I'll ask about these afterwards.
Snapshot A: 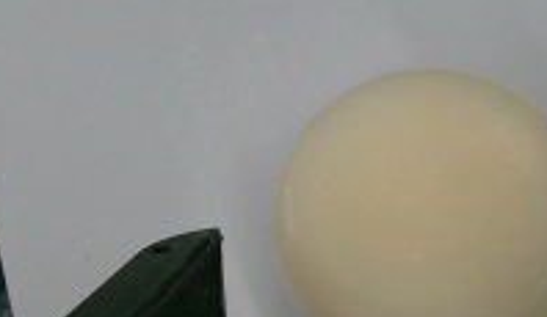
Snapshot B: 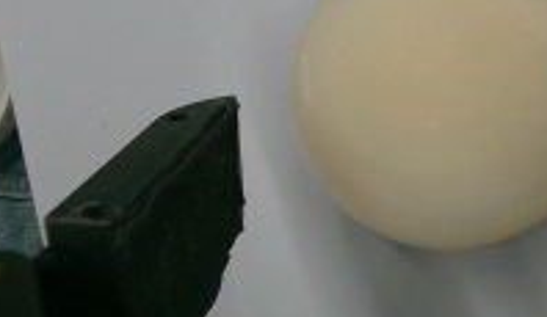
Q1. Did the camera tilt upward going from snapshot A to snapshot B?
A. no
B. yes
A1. A.

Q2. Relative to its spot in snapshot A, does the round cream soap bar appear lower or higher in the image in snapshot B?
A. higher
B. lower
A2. A.

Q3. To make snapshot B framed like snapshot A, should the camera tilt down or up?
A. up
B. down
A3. A.

